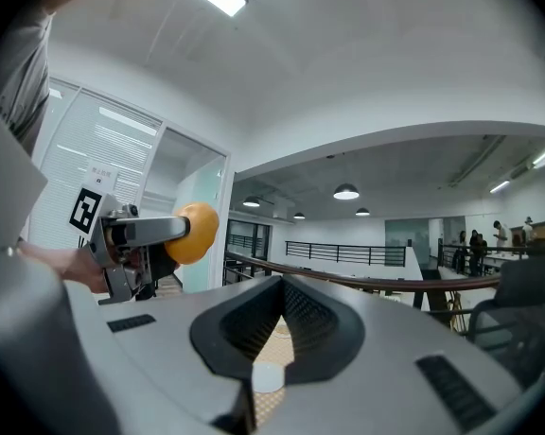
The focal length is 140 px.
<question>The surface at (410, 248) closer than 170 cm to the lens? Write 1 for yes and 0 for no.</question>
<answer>0</answer>
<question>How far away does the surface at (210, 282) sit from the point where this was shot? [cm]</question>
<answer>It's 168.6 cm away.</answer>
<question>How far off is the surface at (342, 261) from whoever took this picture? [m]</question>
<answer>Its depth is about 6.123 m.</answer>
